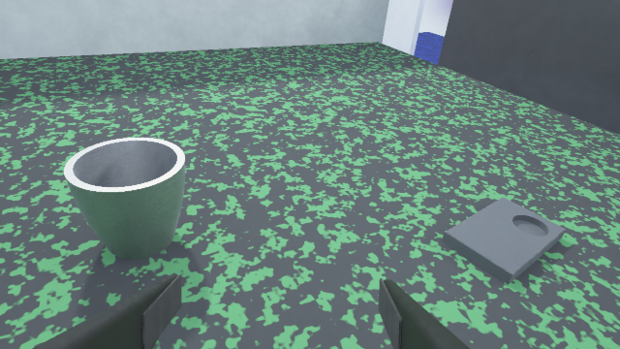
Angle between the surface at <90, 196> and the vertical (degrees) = 3
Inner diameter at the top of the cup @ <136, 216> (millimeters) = 53
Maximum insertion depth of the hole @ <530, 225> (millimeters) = 5
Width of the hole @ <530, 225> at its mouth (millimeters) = 24
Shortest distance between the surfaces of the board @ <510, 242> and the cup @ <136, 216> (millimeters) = 168
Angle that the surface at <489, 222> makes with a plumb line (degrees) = 90
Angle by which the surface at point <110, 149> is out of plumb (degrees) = 3
